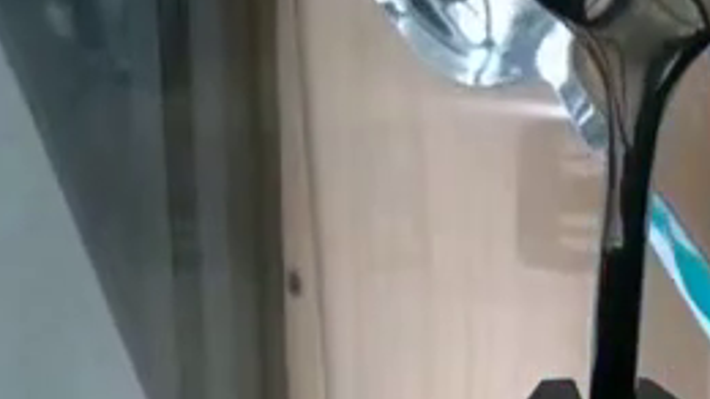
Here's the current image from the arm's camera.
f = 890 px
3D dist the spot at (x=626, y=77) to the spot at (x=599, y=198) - 73mm
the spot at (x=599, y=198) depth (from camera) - 153mm
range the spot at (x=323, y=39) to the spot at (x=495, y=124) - 36mm
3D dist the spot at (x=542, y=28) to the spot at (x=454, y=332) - 59mm
